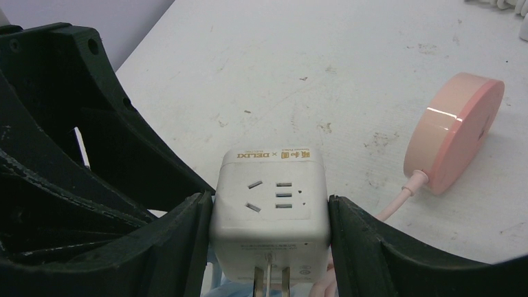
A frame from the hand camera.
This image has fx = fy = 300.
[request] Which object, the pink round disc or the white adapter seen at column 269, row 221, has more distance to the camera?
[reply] the pink round disc
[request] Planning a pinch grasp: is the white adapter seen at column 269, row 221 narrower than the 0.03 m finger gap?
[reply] no
